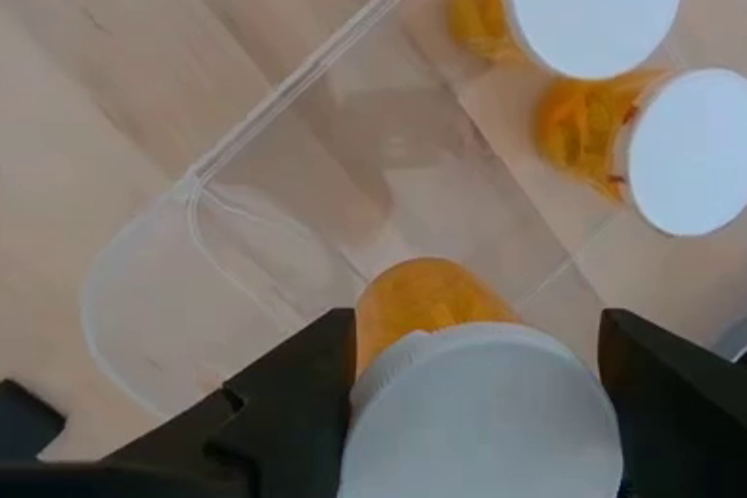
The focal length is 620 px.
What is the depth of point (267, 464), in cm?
6.3
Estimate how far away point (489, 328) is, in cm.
8.9
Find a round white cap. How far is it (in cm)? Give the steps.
Position in the image: (701, 136)
Edges: (700, 71), (700, 234)
Span in pixels = 234 - 71 = 163 px
Real span ~ 4.2 cm
Distance = focal length * real span / span in pixels = 620 * 4.2 / 163 = 16.0 cm
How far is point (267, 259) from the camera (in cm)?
21.1
